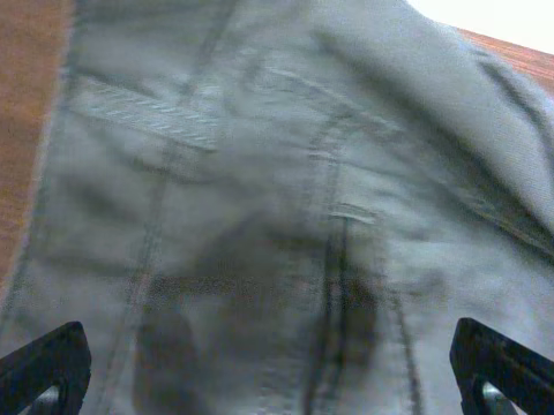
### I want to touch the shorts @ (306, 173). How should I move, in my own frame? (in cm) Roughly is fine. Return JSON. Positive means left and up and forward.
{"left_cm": -2, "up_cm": 0, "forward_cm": 11}

